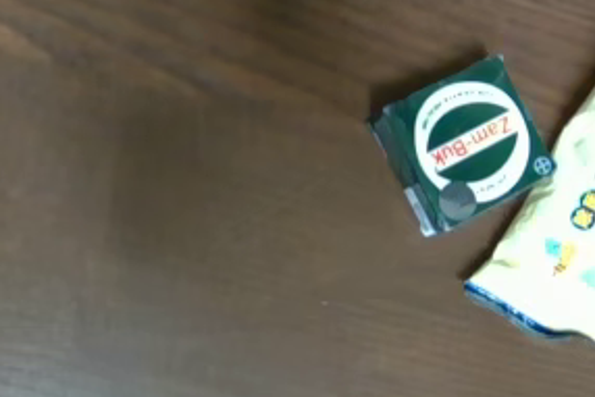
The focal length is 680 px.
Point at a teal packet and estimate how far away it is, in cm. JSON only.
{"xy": [456, 131], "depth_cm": 30.4}
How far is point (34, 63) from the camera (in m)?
0.307
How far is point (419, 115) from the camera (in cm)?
30.3
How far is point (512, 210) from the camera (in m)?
0.331
